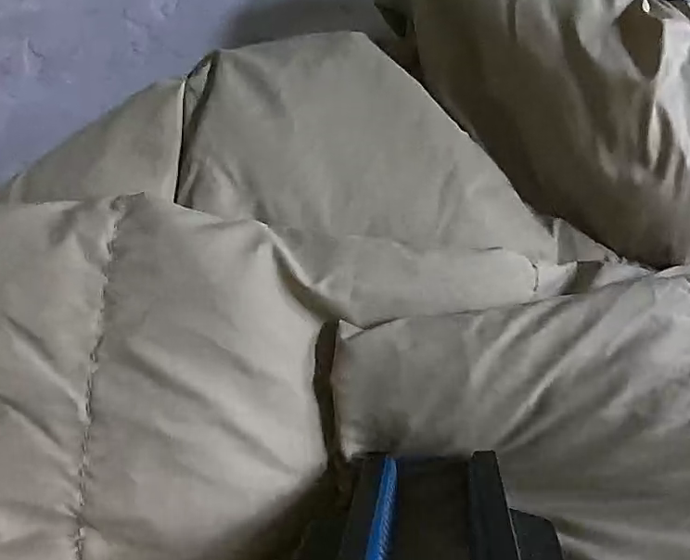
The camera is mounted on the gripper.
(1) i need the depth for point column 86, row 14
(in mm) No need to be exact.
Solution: 197
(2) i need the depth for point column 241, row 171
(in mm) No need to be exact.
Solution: 122
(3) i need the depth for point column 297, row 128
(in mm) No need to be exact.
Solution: 127
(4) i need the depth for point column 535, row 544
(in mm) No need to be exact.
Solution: 81
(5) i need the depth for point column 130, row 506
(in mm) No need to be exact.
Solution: 95
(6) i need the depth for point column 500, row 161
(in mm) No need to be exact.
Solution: 136
